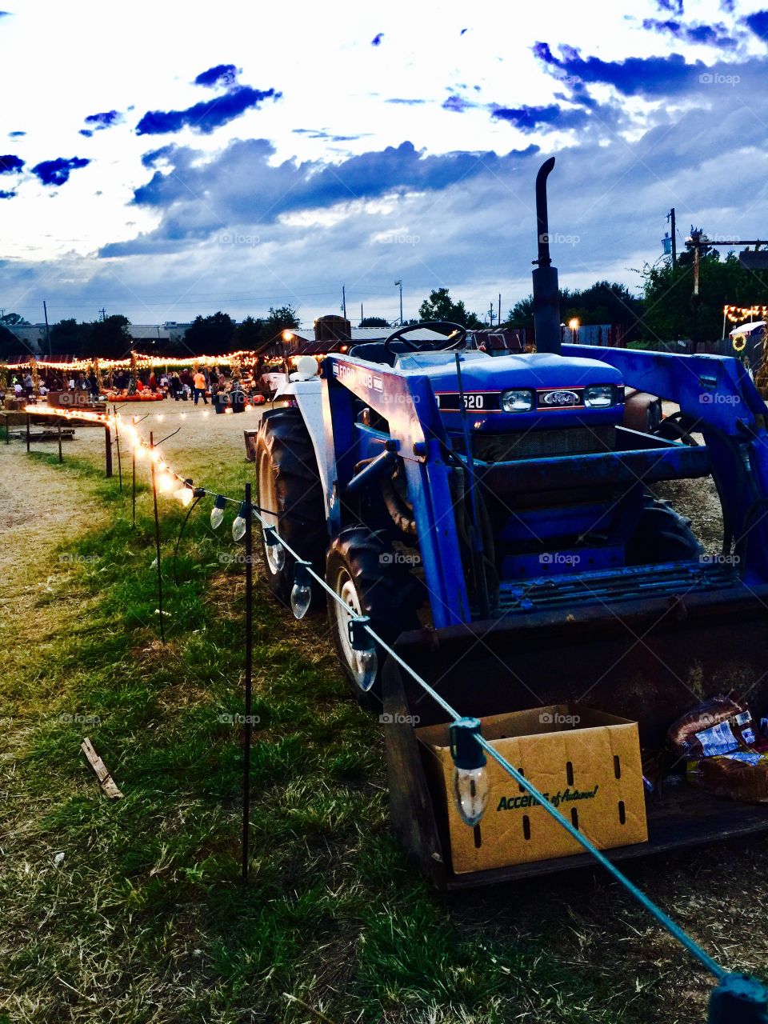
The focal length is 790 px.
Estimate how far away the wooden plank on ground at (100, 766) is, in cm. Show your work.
Opposite edges: (83, 740), (118, 799)
Actual size ≈ 29.8 cm
Apparent size = √((118 − 83)² + (799 − 740)²) = 69 px
Distance = focal length × actual size ÷ apparent size = 790 × 29.8 ÷ 69 = 341.2 cm
